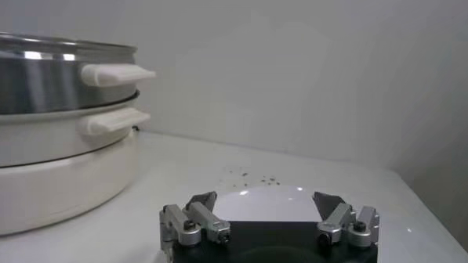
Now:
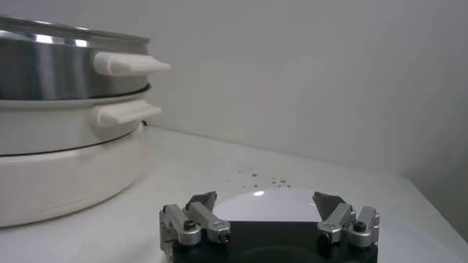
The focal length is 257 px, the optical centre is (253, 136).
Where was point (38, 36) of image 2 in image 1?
[26, 53]
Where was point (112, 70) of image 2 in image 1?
[99, 82]
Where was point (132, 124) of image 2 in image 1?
[122, 131]
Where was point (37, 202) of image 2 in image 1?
[33, 210]
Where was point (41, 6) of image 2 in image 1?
[28, 15]
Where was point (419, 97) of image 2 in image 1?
[401, 92]
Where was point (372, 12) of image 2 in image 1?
[353, 12]
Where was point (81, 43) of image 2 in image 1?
[68, 57]
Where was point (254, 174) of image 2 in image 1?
[244, 174]
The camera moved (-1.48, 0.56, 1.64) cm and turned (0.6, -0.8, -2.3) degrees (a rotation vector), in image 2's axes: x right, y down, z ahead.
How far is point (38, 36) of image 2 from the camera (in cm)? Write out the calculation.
In image 1: (26, 53)
Lens distortion: small
Without the rotation = (26, 53) rotated by (-0.6, 0.8, 2.3) degrees = (36, 48)
Parallax in y = 48 - 36 = 12 px
Pixels from centre = 48 - 136 = -88 px
Depth = (focal length * move down - pixels from centre * move ahead) / parallax = (257 * 0.56 - (-88) * 1.64) / 12 = (143.92 - (-144.32)) / 12 = 288.24 / 12 = 24.0 cm
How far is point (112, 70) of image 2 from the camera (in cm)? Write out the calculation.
In image 1: (99, 82)
Lens distortion: small
Without the rotation = (99, 82) rotated by (-0.6, 0.8, 2.3) degrees = (106, 79)
Parallax in y = 79 - 70 = 9 px, too small to triangulate
Depth by eye ≈ 27.9 cm
